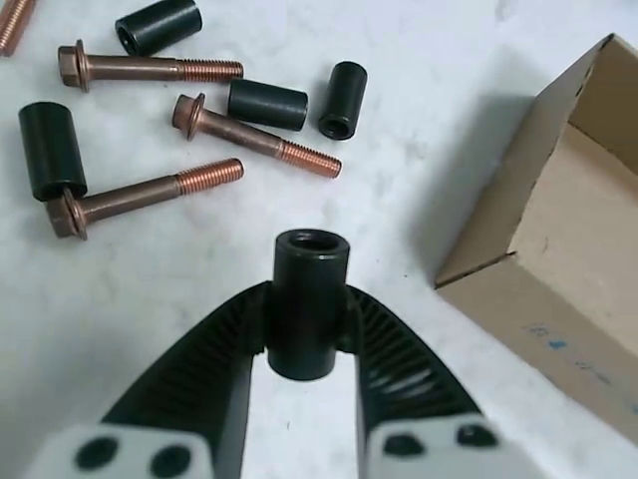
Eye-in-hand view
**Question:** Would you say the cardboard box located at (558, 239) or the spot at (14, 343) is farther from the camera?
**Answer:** The cardboard box located at (558, 239).

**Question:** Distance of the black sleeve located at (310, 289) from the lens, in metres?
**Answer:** Roughly 0.11 metres.

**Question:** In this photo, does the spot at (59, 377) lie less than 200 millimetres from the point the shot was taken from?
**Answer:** Yes.

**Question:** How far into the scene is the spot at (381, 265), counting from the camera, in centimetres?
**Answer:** Roughly 20 centimetres.

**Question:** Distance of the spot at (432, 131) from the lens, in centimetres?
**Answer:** Roughly 23 centimetres.

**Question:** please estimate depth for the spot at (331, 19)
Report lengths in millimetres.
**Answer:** Roughly 239 millimetres.

